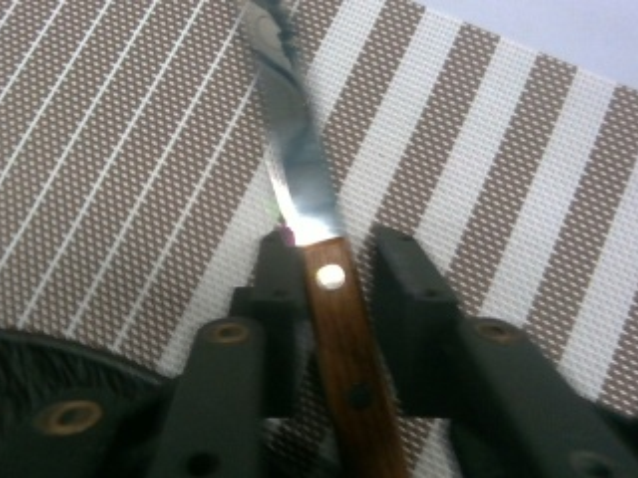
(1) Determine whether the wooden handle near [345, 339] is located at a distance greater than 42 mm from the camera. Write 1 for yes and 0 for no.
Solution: 1
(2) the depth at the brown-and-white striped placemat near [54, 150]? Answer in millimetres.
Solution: Looks like 115 mm.
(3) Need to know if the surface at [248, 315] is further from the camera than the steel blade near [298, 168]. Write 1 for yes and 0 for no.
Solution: 0
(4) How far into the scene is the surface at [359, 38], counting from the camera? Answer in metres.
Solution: Around 0.123 m.
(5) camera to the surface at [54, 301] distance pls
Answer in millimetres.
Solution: The surface at [54, 301] sits about 108 mm away.
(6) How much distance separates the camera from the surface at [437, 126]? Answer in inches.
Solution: Close to 4.7 in.
